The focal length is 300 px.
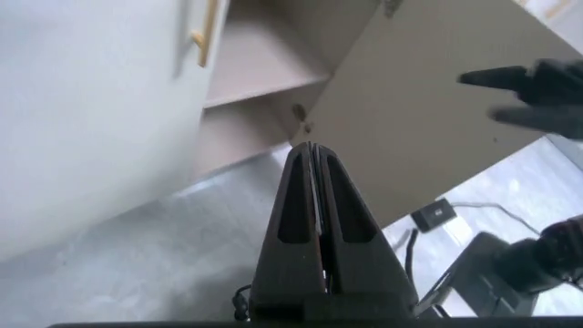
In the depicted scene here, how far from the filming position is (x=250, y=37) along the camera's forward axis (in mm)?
760

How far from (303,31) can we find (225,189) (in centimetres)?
52.9

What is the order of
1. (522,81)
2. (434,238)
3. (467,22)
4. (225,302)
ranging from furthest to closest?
(434,238) → (225,302) → (467,22) → (522,81)

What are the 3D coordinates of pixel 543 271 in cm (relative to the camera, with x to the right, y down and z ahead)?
(41.3, 16.9, 48.7)

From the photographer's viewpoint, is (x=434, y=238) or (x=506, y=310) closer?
(x=506, y=310)

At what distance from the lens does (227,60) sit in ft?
2.213

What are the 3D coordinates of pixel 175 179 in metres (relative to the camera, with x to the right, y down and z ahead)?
(-0.286, 0.025, 0.737)

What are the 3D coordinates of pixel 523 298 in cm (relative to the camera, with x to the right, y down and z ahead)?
(40.9, 22.9, 52.4)

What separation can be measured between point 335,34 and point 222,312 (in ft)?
2.546

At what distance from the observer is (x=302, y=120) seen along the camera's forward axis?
961mm

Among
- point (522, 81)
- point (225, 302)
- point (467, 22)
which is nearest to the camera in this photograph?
point (522, 81)

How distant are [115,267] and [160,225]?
5.71 inches

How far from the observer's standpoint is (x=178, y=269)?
0.778 meters

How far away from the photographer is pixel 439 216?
4.017 feet

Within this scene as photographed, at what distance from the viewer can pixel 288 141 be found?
3.401 feet

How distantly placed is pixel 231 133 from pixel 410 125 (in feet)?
1.723

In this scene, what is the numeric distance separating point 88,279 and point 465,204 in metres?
1.465

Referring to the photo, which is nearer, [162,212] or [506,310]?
[506,310]

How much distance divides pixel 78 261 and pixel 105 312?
0.438 feet

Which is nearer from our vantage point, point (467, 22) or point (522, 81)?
point (522, 81)

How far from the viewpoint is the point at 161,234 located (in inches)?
31.58

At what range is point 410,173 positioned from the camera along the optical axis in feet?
2.513

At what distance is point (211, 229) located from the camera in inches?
34.27
